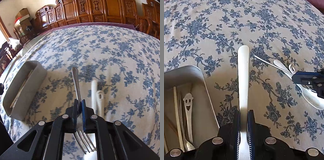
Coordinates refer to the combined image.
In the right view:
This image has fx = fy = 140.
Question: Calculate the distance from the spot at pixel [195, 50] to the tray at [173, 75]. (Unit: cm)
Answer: 10.9 cm

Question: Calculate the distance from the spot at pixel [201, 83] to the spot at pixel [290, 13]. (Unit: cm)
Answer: 42.1 cm

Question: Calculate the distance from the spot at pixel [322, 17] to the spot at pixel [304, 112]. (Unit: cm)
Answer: 47.3 cm

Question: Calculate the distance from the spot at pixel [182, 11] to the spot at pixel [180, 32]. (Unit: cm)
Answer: 13.2 cm

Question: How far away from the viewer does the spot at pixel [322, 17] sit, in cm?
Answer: 48.7 cm

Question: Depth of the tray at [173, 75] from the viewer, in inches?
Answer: 9.0 in

